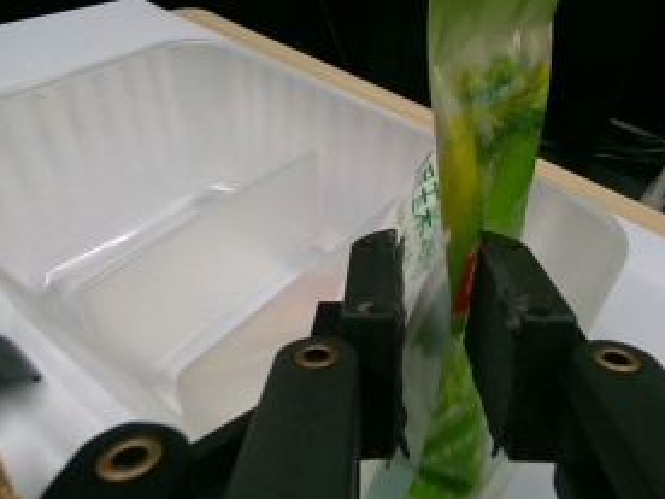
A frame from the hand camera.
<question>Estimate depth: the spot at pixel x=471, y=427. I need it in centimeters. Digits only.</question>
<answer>9.9</answer>
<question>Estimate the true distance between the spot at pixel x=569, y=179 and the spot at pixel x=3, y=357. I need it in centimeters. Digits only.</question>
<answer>37.2</answer>
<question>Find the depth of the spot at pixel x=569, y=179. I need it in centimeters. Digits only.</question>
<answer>39.2</answer>
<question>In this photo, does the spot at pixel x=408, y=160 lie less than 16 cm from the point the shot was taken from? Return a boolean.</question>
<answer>false</answer>
